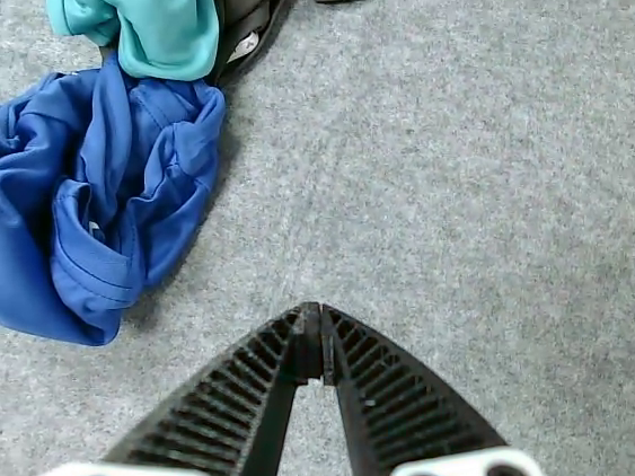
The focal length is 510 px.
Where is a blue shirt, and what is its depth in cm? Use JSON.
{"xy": [105, 153], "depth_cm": 27.4}
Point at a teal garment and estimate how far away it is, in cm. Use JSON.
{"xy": [160, 9], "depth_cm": 26.2}
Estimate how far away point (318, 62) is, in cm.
34.3
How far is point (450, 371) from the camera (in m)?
0.30
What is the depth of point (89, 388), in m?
0.31
